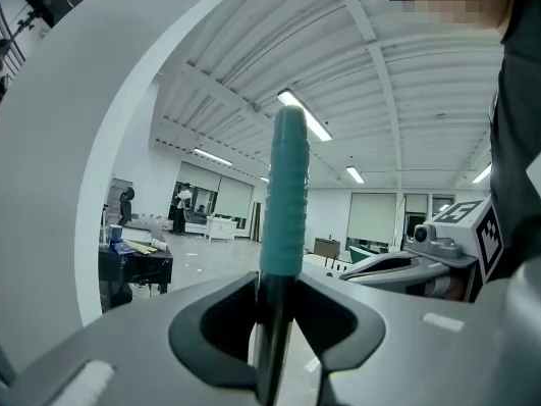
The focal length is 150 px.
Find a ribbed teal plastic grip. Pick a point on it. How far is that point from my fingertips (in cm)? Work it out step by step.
Where the fingertips would meet: at (284, 268), depth ≈ 11.0 cm
Ribbed teal plastic grip: at (283, 239), depth ≈ 8.0 cm
Ahead = object depth - fingertip depth = 8.0 - 11.0 = -3.0 cm
Right of the fingertips ≈ -0.3 cm
Down from the fingertips ≈ -3.1 cm
Straight-line distance = sqrt(ahead^2 + right^2 + down^2) = sqrt((-3.0)^2 + (-0.3)^2 + (-3.1)^2) = 4.3 cm
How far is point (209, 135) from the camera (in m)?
3.54
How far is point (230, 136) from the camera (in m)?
3.50
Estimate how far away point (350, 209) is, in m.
4.96
